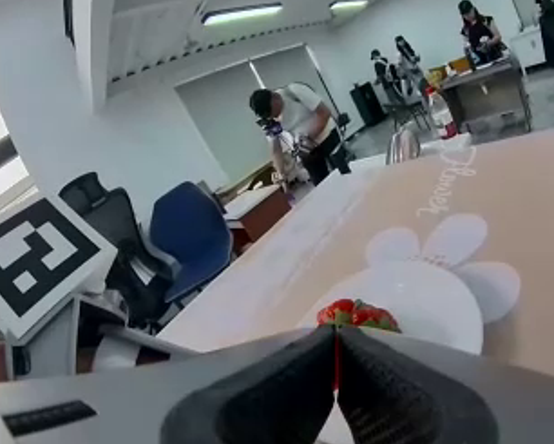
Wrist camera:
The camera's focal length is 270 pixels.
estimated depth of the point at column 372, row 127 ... 472 centimetres
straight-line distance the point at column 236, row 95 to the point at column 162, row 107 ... 124 centimetres
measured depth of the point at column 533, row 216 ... 17 centimetres
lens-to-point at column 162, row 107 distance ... 390 centimetres
